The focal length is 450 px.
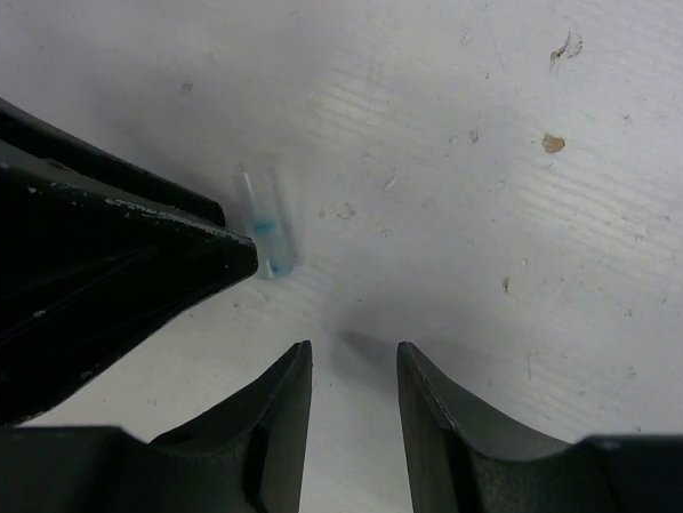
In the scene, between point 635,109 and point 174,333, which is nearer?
point 635,109

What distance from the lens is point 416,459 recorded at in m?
0.11

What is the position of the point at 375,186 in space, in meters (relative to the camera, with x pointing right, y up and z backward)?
(0.012, 0.024, -0.154)

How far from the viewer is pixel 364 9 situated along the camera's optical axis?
0.14m

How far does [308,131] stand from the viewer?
0.512ft

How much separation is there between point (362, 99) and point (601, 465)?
13.5 centimetres

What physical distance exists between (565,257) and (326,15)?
0.11 m

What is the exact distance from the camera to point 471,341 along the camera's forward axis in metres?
0.15

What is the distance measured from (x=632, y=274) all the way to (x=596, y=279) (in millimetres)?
10

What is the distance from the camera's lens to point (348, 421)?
6.83 inches

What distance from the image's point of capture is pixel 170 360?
0.19m

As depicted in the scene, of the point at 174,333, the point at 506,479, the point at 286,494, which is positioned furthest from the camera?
the point at 174,333

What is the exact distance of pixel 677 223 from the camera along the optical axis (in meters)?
0.13

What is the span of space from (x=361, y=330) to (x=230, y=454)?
0.333ft

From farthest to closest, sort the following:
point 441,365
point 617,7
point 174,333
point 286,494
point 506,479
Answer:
point 174,333 > point 441,365 > point 617,7 > point 286,494 > point 506,479

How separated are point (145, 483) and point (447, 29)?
142mm

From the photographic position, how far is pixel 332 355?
0.558 ft

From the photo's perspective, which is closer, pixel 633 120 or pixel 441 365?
pixel 633 120

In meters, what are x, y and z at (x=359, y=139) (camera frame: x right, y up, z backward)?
(0.006, 0.039, -0.152)

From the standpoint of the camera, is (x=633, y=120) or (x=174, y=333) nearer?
(x=633, y=120)

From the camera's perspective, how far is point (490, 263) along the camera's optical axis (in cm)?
14.8

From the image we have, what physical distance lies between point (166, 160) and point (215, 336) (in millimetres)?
71

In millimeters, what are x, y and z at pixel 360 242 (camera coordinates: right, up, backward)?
(7, 5, -159)
